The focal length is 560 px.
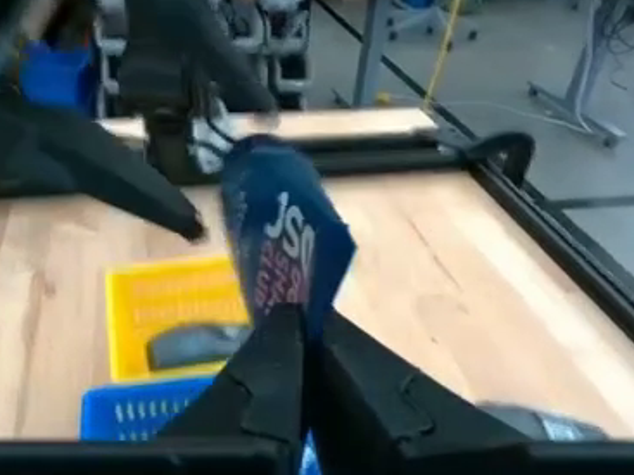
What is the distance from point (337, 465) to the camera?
80 millimetres

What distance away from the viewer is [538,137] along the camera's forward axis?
9.478 ft

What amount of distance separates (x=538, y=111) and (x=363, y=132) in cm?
266.3

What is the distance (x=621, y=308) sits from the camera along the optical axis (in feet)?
1.712

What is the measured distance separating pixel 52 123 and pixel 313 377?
120 millimetres

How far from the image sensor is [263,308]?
0.118 metres

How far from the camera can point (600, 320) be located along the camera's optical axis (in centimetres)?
52.3

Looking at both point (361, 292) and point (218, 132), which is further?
point (218, 132)

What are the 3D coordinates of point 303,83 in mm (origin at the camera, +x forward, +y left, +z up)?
(2318, 65, 637)

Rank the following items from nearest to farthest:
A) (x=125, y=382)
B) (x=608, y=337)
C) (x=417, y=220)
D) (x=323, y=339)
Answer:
(x=323, y=339), (x=125, y=382), (x=608, y=337), (x=417, y=220)

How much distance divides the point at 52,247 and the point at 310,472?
0.326 m

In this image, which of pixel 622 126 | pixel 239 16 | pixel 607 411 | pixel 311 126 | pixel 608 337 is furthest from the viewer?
pixel 622 126

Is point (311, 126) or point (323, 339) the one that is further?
point (311, 126)

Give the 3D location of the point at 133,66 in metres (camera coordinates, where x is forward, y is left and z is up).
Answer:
(0.516, 0.177, 0.165)

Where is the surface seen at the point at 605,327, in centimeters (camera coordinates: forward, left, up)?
(51.7, -24.5, -7.7)

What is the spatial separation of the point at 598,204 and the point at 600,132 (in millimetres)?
685

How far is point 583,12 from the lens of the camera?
4.791m

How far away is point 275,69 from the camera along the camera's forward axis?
2.252 m

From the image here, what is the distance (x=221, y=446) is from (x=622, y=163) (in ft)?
10.078

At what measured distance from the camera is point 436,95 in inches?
124.72

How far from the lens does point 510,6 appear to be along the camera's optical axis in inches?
192.11

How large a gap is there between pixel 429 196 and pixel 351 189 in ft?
0.291
